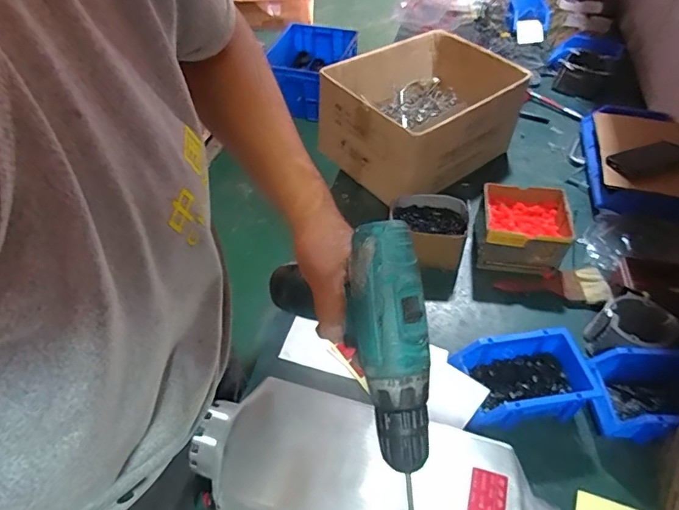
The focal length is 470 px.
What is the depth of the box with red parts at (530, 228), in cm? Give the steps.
Edge pixels: (475, 230), (574, 230)
True size ~ 18.8 cm
Apparent size = 574 - 475 = 99 px
Depth = focal length * true size / apparent size = 470 * 18.8 / 99 = 89.3 cm
